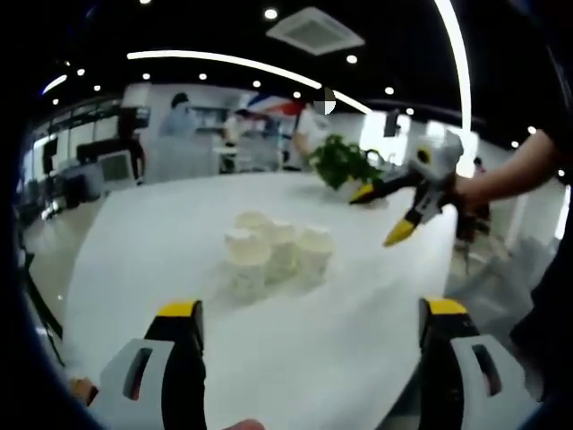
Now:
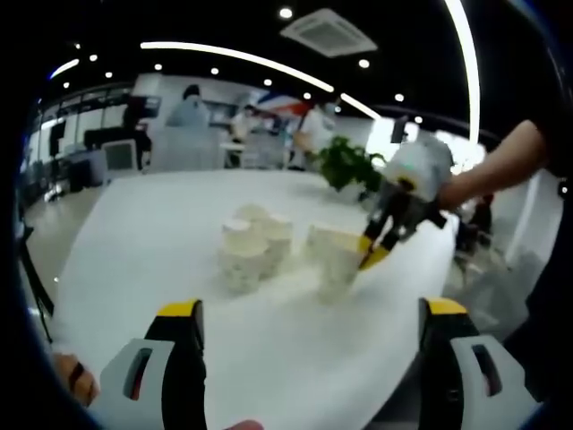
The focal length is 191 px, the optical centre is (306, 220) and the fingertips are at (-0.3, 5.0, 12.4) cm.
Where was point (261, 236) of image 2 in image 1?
[264, 242]
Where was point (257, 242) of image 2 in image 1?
[260, 249]
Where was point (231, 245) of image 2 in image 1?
[235, 255]
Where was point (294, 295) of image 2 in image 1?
[300, 298]
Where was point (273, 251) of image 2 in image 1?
[276, 255]
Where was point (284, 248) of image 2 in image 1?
[287, 251]
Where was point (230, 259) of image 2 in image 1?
[234, 268]
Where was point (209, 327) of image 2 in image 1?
[211, 332]
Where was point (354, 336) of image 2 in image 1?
[361, 336]
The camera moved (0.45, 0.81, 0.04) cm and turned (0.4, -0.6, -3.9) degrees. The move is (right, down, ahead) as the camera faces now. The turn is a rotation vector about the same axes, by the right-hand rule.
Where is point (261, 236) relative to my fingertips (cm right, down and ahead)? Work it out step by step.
In image 1: (264, 242)
Lens distortion: small
Corrected for the turn = (264, 242) rotated by (-0.4, 0.6, 3.9) degrees = (265, 240)
Shift in x = 265 - 261 = 4 px, too small to triangulate
Depth by eye ≈ 30.3 cm
Right of the camera = (x - centre x) × depth / focal length = (261 - 306) × 30.3 / 191 = -7.1 cm
Down from the camera = (y - centre y) × depth / focal length = (236 - 220) × 30.3 / 191 = 2.5 cm
From the fingertips = (right, down, depth) - fingertips = (-7.1, 2.5, 30.3) - (-0.3, 5.0, 12.4) = (-6.8, -2.5, 17.9) cm
Between the fingers? no
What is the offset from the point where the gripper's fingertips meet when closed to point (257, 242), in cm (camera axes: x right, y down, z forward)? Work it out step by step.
In image 1: (260, 249)
Lens distortion: small
Corrected for the turn = (260, 249) rotated by (-0.4, 0.6, 3.9) degrees = (260, 247)
Shift in y = 247 - 242 = 5 px, too small to triangulate
Depth by eye ≈ 28.8 cm
Right of the camera = (x - centre x) × depth / focal length = (257 - 306) × 28.8 / 191 = -7.4 cm
Down from the camera = (y - centre y) × depth / focal length = (242 - 220) × 28.8 / 191 = 3.3 cm
From the fingertips = (right, down, depth) - fingertips = (-7.4, 3.3, 28.8) - (-0.3, 5.0, 12.4) = (-7.1, -1.7, 16.4) cm
Between the fingers? no
